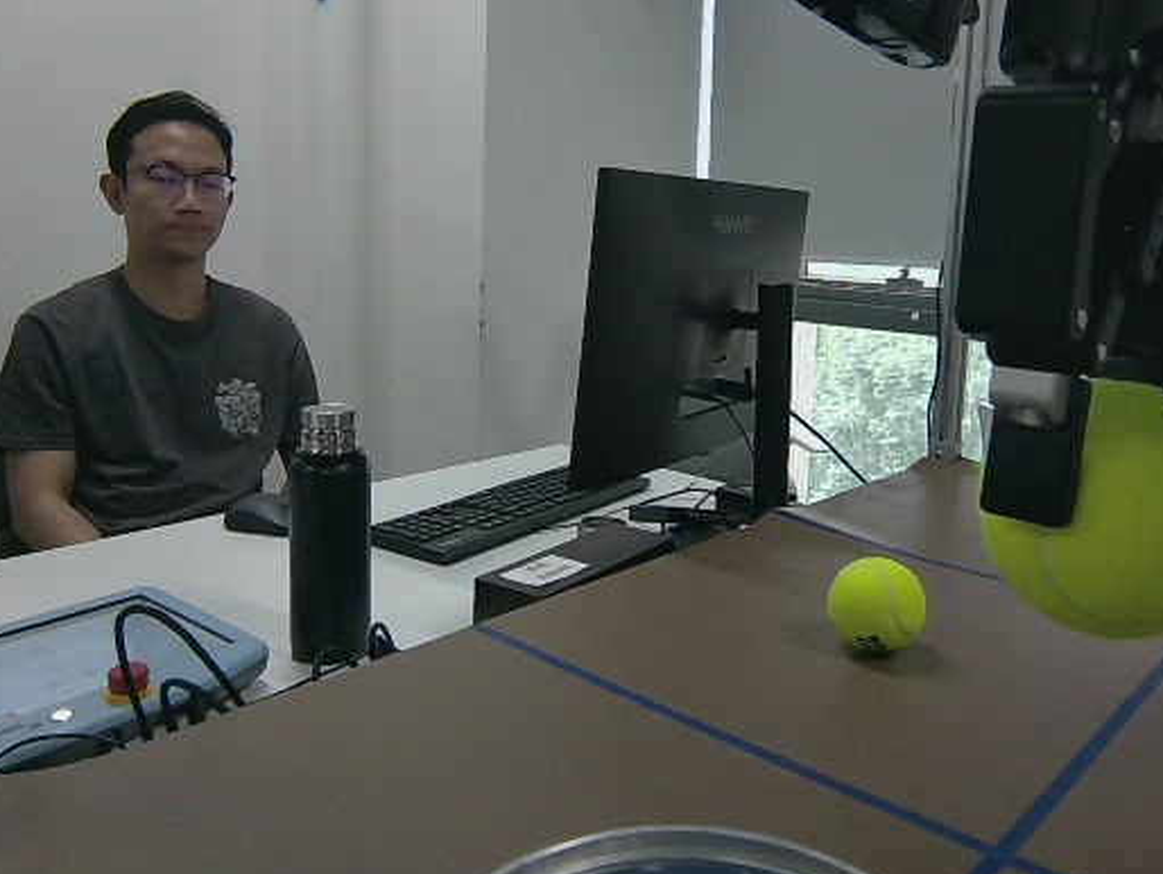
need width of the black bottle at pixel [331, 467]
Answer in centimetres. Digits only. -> 7
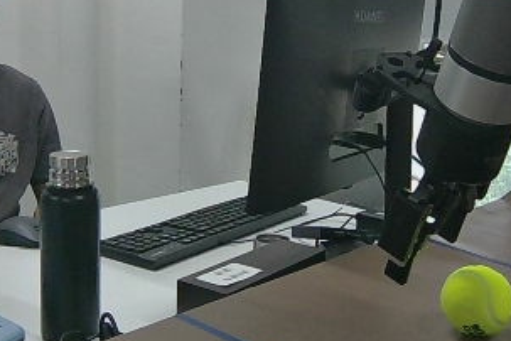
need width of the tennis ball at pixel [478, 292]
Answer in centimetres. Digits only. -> 7
